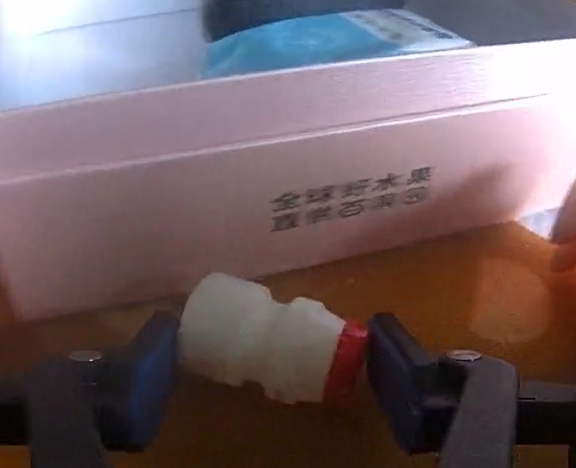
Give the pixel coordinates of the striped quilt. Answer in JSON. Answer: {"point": null}
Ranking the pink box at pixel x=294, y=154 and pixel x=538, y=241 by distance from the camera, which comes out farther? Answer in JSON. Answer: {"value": "pixel x=538, y=241"}
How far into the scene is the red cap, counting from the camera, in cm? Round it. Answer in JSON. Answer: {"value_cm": 14}
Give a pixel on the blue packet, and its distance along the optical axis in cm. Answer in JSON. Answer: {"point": [337, 42], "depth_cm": 21}
